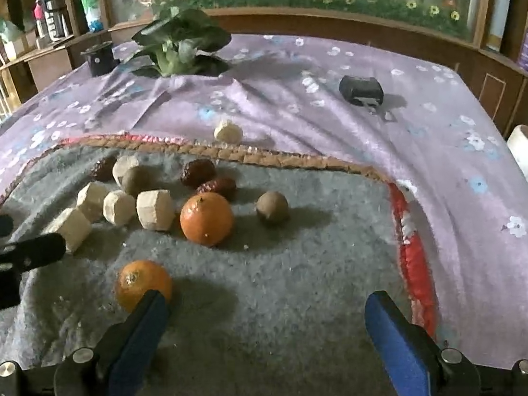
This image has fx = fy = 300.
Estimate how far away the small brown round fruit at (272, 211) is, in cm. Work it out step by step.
Actual size ≈ 2.2 cm
Opposite edges: (272, 191), (272, 224)
Size in the image = 224 − 191 = 33 px
Depth = focal length × actual size / size in the image = 300 × 2.2 / 33 = 20.0 cm
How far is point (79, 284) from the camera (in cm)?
17.4
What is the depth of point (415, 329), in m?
0.082
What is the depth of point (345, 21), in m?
1.007
